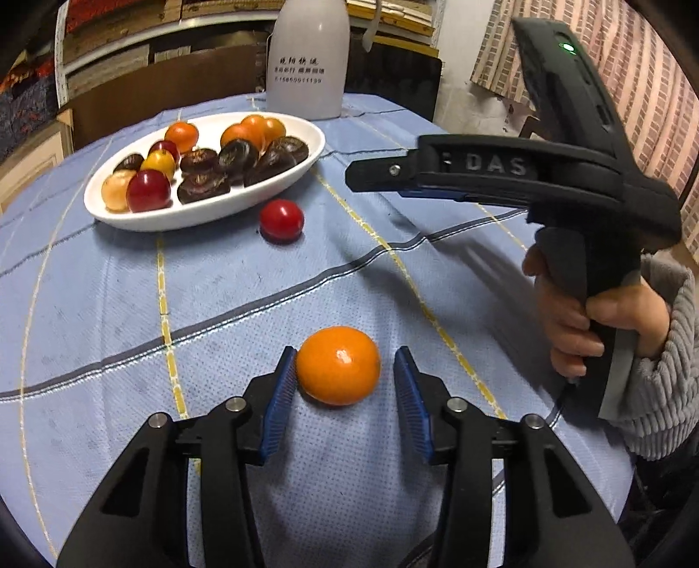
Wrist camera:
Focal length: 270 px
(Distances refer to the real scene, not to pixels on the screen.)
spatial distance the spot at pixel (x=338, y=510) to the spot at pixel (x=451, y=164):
14.5 cm.
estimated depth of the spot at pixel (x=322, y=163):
27.2 cm.
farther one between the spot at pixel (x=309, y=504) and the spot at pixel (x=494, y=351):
The spot at pixel (x=494, y=351).
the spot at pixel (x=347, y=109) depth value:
44.4 cm.
